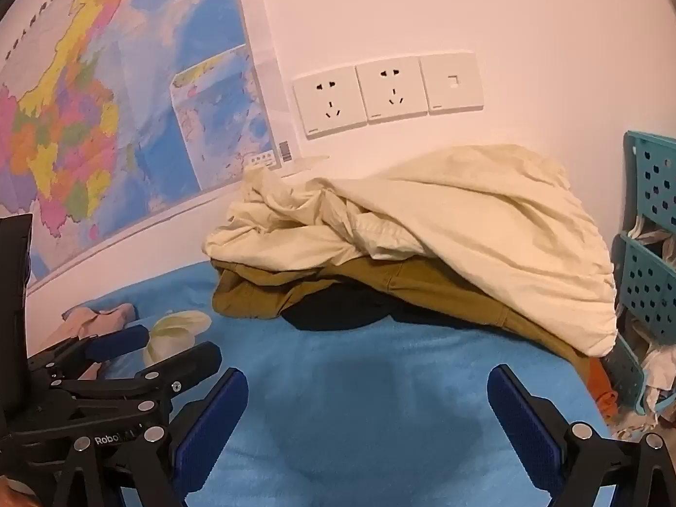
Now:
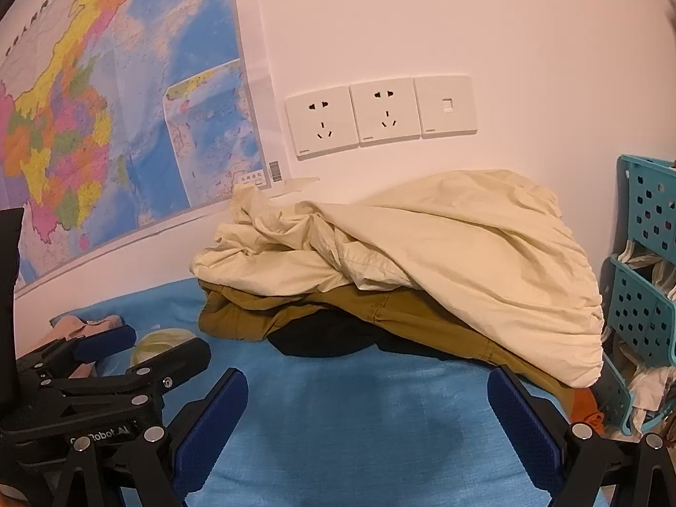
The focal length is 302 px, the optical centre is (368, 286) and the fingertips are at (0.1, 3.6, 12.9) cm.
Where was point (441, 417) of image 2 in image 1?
[457, 388]
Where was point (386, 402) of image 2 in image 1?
[401, 377]
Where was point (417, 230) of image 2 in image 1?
[429, 199]
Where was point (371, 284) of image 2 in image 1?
[385, 252]
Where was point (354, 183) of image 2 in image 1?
[363, 160]
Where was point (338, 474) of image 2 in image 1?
[350, 456]
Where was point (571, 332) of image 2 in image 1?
[585, 299]
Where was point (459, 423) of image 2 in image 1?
[474, 395]
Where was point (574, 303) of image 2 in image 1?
[587, 269]
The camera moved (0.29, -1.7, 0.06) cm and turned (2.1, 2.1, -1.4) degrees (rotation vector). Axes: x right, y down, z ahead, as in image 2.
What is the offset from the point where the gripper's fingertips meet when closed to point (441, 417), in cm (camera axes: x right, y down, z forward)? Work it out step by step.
Same point in image 1: (457, 388)
Lens distortion: too large to triangulate
Depth by eye: about 24.1 cm
Right of the camera: about 6.5 cm
Down from the camera: about 11.5 cm
From the fingertips = (right, down, depth) - fingertips = (6.5, 11.5, 24.1) - (0.1, 3.6, 12.9) = (6.4, 7.9, 11.2) cm
If I closed now, would that point be between the fingertips? no
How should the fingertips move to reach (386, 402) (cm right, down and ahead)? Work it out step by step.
Same point in image 1: (401, 377)
Lens distortion: too large to triangulate
Depth by eye: about 26.3 cm
Right of the camera: about 1.7 cm
Down from the camera: about 10.7 cm
From the fingertips = (right, down, depth) - fingertips = (1.7, 10.7, 26.3) - (0.1, 3.6, 12.9) = (1.6, 7.1, 13.4) cm
If I closed now, would that point be between the fingertips? no
